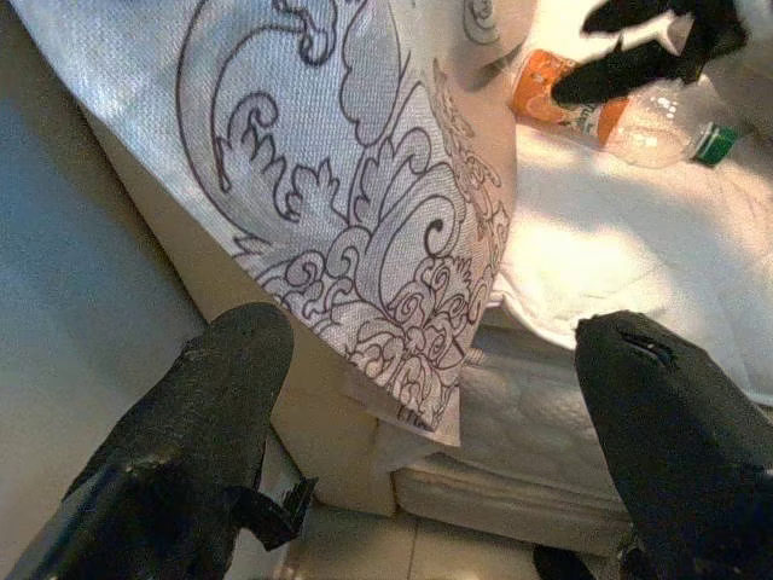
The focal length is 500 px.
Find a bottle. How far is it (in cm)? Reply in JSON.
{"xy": [654, 127], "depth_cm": 45.1}
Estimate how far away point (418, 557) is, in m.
0.79
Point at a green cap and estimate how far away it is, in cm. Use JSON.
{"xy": [718, 139], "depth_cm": 40.5}
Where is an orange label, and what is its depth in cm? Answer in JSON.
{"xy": [546, 69], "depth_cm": 41.7}
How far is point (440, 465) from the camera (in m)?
0.57
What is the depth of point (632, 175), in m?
0.43
